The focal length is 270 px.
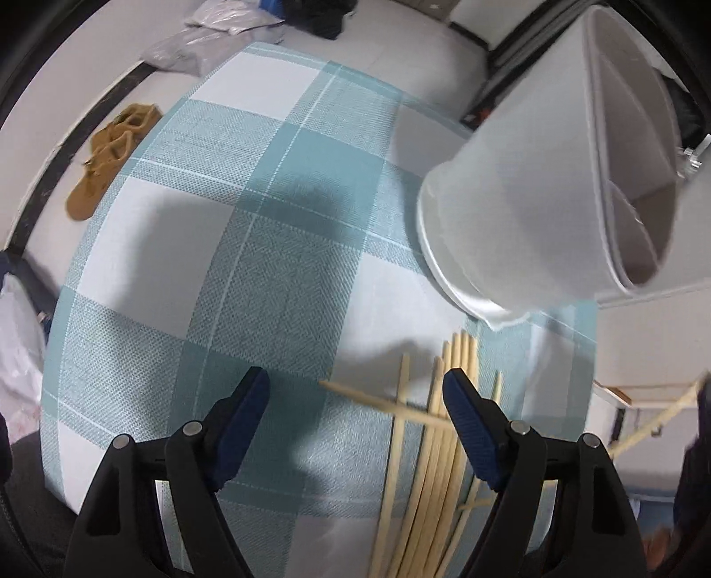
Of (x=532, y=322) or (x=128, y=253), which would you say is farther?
(x=532, y=322)

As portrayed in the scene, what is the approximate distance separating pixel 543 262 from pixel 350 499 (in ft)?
0.501

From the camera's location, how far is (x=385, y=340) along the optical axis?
0.467 ft

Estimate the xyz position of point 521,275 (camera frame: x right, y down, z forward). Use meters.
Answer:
(0.083, -0.014, 0.118)

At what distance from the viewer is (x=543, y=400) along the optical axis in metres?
0.179

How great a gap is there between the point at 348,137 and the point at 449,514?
0.254 meters

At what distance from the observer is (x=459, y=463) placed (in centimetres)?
14.0

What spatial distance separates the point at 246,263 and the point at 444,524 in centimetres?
19.5

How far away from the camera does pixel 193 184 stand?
119 mm

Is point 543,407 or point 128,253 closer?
point 128,253

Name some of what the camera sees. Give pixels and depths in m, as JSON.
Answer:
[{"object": "checked tablecloth", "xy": [249, 249], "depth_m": 0.126}, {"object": "chopsticks", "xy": [438, 427], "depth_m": 0.141}, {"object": "white divided holder", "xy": [525, 187], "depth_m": 0.090}]

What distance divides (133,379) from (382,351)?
12.9cm

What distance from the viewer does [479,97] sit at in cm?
71.2

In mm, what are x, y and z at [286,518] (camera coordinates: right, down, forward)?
(-36, 112, 107)

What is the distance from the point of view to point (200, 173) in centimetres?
12.1

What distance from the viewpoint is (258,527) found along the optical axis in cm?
10.1

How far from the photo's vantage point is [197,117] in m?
0.123

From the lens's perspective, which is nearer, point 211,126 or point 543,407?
point 211,126
